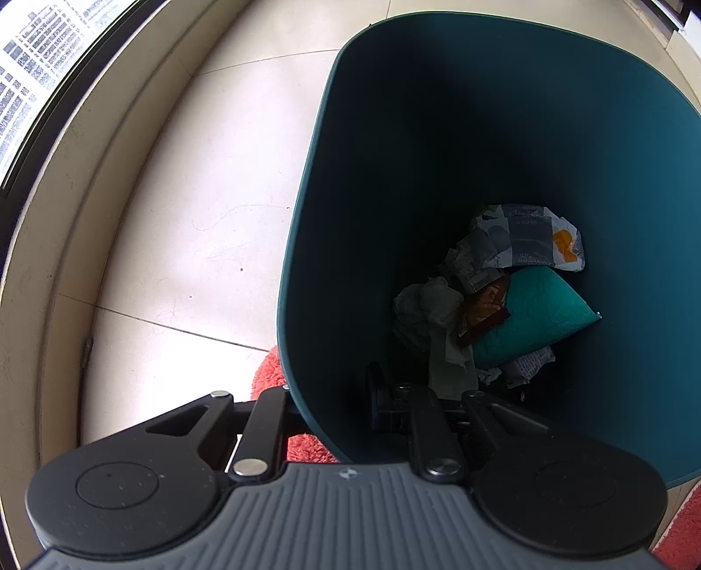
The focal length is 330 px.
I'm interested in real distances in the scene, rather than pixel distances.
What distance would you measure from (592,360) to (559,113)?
217 millimetres

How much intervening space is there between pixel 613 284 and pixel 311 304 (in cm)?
27.1

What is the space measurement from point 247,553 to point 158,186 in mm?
639

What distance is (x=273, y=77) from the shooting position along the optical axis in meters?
0.54

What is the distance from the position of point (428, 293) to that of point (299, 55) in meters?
0.56

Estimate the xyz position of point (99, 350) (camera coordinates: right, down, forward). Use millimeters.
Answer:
(-442, 108, 469)

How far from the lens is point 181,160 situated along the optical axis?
20.94 inches

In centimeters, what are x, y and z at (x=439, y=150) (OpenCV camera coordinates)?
(6.7, -10.1, 21.8)

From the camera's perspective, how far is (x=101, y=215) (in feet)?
1.62

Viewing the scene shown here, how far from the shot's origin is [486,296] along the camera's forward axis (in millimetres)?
298

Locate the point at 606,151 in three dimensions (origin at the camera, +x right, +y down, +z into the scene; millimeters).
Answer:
(184, -98, 163)

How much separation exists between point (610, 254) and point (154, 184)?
2.270 ft

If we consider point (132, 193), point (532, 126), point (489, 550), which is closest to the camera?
point (489, 550)

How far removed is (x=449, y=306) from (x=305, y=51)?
0.59m

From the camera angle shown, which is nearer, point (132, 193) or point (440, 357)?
point (440, 357)

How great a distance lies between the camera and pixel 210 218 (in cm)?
47.7

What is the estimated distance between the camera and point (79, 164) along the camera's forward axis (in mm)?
423

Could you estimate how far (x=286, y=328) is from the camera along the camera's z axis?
98 millimetres

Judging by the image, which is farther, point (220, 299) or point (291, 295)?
point (220, 299)

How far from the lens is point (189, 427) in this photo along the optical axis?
77mm

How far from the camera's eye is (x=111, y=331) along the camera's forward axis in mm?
471

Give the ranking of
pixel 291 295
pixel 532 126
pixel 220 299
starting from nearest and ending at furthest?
1. pixel 291 295
2. pixel 532 126
3. pixel 220 299
